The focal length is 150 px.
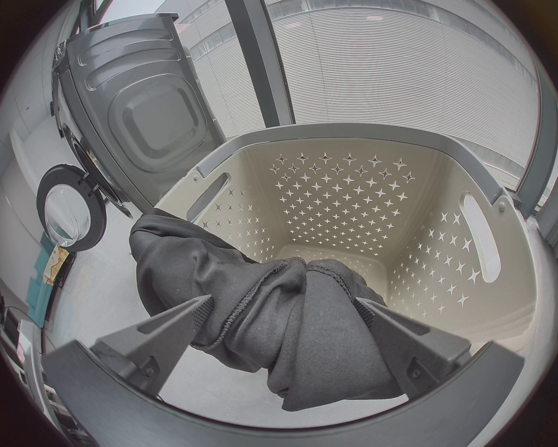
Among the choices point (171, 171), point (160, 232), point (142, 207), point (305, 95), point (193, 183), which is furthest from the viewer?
point (305, 95)

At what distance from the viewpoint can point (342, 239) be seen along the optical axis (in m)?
0.38

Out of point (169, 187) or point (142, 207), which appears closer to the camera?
point (142, 207)

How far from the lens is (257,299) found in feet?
0.28

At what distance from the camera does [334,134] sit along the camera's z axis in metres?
0.20

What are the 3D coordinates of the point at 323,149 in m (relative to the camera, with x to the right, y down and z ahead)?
(0.072, -0.119, 0.226)

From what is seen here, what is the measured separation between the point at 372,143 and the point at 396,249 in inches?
9.51

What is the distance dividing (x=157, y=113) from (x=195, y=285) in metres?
0.46

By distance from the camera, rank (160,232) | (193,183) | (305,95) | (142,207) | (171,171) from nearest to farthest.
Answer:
(160,232), (193,183), (142,207), (171,171), (305,95)

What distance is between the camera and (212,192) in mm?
239

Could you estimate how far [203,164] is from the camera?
213 millimetres

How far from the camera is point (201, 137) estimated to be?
0.42 metres

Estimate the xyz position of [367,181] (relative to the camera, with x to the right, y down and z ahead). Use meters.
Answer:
(0.150, -0.070, 0.232)

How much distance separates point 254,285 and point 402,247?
0.33 m

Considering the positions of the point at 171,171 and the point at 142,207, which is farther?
the point at 171,171

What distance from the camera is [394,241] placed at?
28.4 cm

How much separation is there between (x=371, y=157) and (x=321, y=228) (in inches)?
8.41

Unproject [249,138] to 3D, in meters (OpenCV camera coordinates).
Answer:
(-0.055, -0.151, 0.249)

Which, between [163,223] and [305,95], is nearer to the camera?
[163,223]

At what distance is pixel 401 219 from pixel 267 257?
1.096 ft

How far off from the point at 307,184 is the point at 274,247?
218mm

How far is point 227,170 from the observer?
25.2cm

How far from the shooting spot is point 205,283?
3.66 inches
